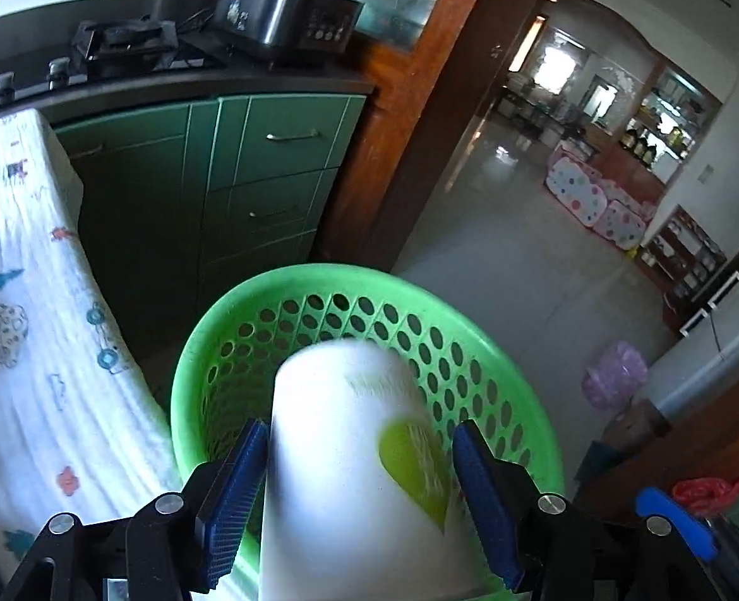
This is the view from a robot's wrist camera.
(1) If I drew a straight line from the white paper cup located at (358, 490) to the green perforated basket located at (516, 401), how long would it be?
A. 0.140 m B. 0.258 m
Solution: B
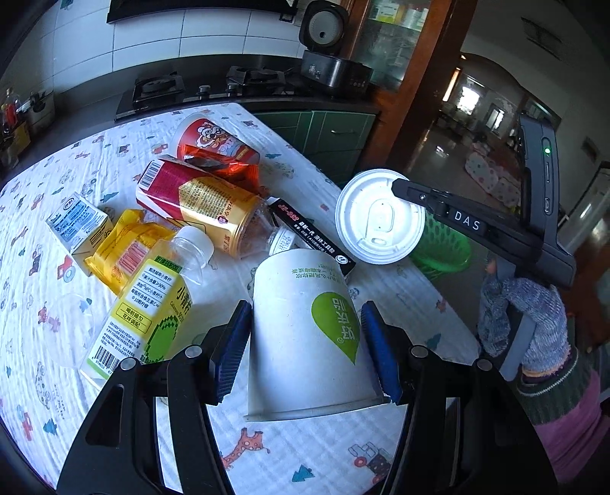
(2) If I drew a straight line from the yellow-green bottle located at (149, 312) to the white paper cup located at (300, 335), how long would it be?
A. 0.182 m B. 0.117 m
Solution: B
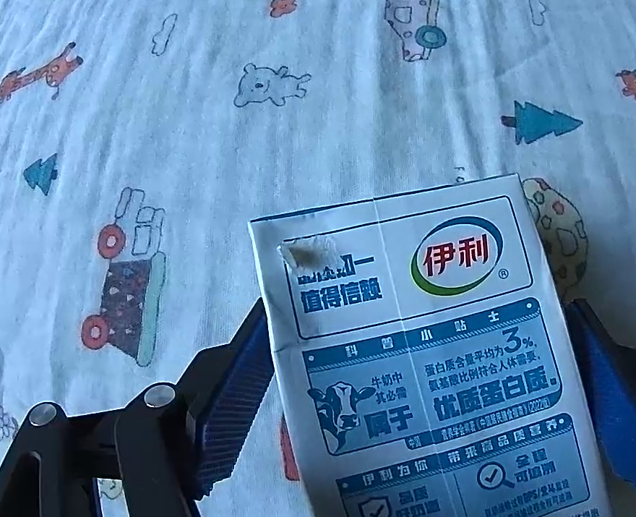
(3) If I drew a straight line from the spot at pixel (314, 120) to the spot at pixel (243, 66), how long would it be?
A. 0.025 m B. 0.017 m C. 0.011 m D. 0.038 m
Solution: D
